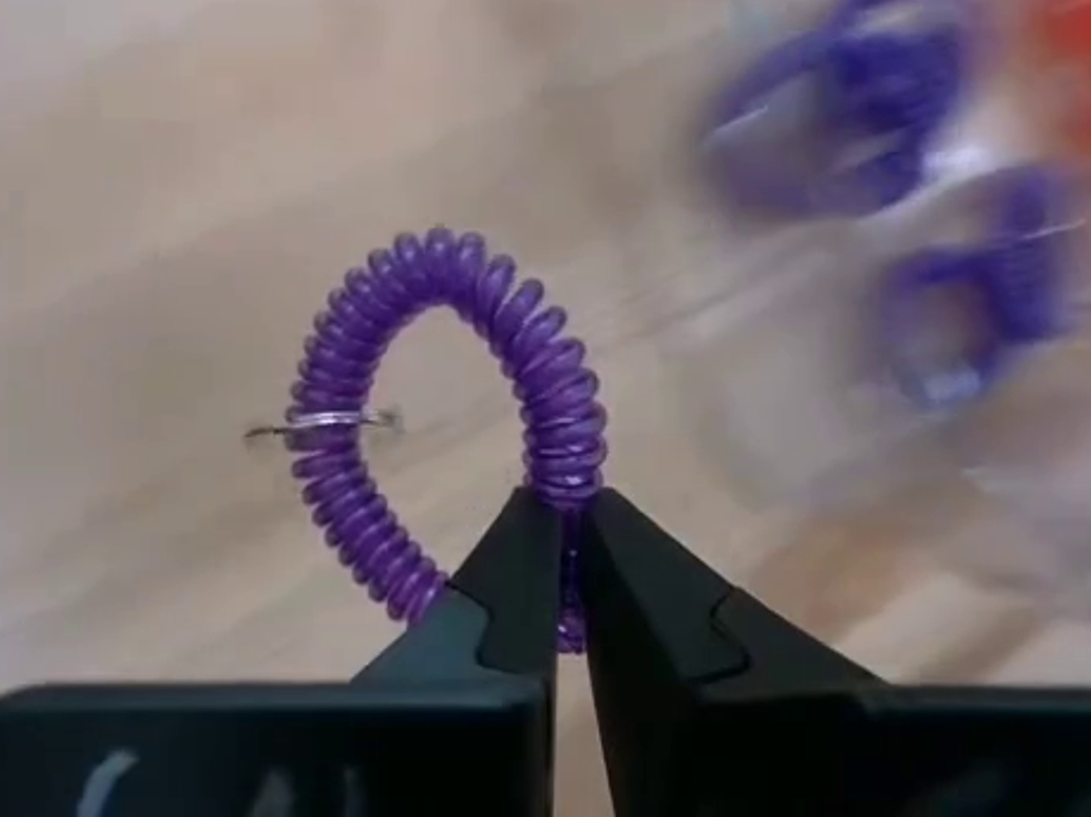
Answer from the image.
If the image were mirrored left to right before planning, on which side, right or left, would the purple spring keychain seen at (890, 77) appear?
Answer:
left
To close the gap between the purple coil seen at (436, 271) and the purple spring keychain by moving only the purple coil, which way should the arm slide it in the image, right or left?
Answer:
right
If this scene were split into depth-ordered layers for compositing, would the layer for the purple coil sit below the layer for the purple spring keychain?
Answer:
no
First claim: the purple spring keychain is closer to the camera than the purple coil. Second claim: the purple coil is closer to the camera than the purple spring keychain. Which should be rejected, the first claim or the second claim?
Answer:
the first claim
